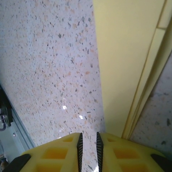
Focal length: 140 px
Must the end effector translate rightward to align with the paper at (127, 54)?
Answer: yes
